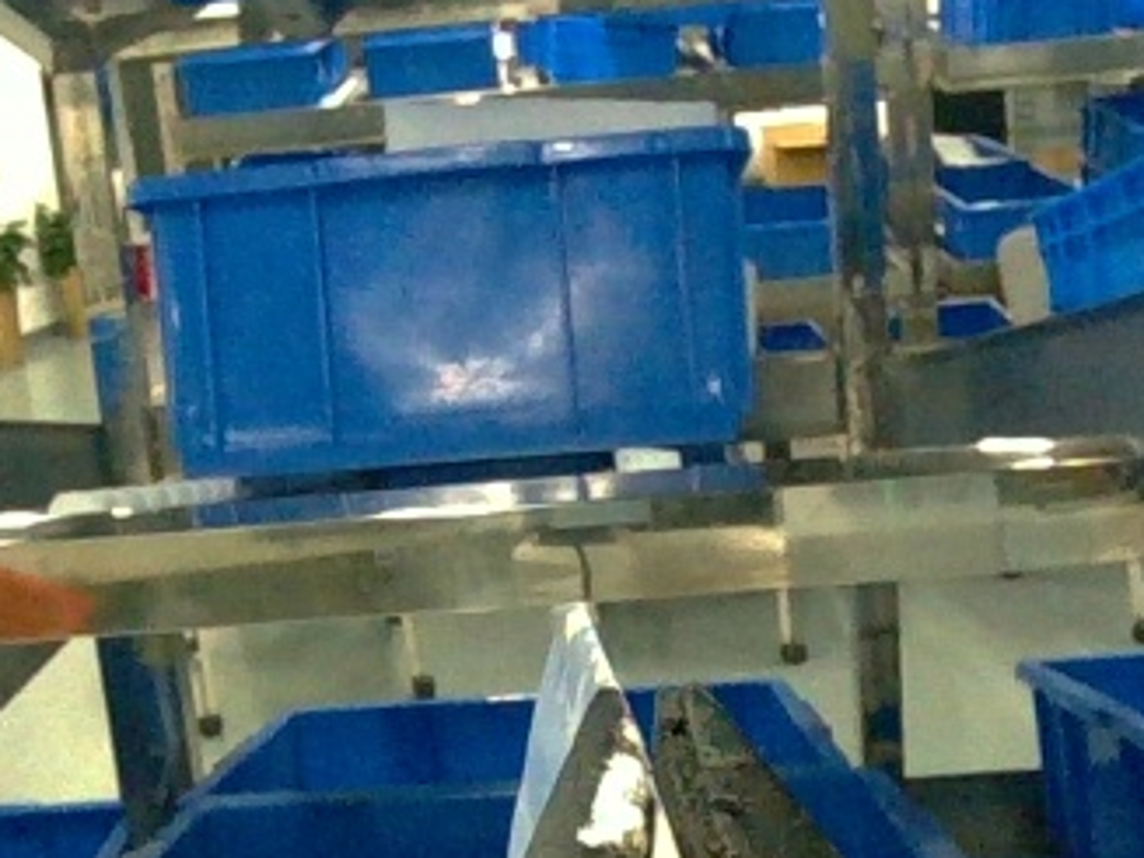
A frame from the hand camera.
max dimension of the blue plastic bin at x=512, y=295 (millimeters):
329
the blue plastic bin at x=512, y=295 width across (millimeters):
173
